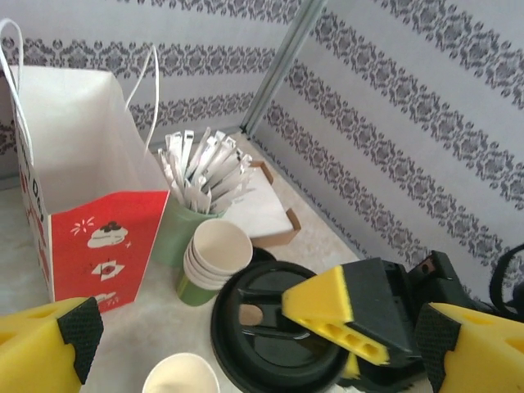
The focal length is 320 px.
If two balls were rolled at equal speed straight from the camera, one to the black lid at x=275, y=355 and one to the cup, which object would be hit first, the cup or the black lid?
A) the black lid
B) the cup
A
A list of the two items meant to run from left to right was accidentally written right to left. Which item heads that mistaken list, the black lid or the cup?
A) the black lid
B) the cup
A
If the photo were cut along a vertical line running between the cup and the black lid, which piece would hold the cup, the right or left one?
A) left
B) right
A
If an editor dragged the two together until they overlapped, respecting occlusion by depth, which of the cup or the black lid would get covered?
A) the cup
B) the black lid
A
